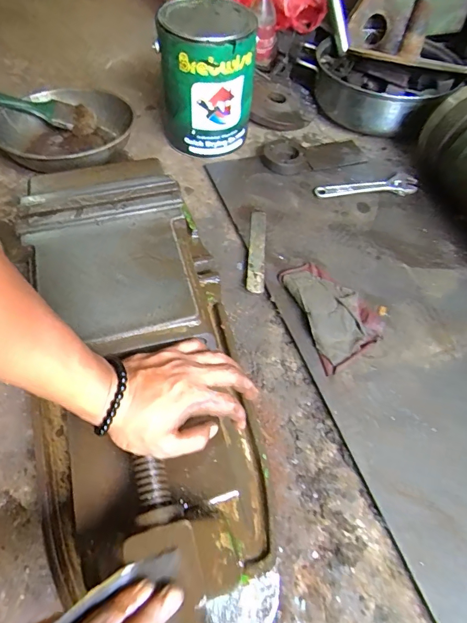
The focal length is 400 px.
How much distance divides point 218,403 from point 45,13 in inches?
53.01

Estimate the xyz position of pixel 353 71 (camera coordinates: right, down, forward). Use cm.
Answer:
(23.8, -47.8, 79.8)

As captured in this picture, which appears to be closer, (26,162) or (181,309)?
(181,309)

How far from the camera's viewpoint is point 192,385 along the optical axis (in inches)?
13.71

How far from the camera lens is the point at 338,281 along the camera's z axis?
2.004ft

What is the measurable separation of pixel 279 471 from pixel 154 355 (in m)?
0.212

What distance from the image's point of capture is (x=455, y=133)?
2.166 feet

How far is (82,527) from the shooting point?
0.363m

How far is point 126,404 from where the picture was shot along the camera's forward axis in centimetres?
34.0

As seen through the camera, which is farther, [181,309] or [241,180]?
[241,180]

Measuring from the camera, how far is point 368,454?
1.580 ft

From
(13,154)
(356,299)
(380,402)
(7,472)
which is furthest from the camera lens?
(13,154)

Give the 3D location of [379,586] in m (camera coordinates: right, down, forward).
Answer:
(0.152, 0.285, 0.416)

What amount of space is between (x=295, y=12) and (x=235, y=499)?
1079 mm

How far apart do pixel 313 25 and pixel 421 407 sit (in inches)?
37.23

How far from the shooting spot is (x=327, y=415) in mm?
508

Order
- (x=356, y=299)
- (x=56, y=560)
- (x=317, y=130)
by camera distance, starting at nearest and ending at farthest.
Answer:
(x=56, y=560) < (x=356, y=299) < (x=317, y=130)

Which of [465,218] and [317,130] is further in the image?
[317,130]

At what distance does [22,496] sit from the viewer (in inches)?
17.43

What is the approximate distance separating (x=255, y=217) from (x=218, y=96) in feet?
0.709

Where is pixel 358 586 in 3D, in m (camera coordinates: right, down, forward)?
(0.130, 0.284, 0.414)

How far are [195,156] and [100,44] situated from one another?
1.855 feet

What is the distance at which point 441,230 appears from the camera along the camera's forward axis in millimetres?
697
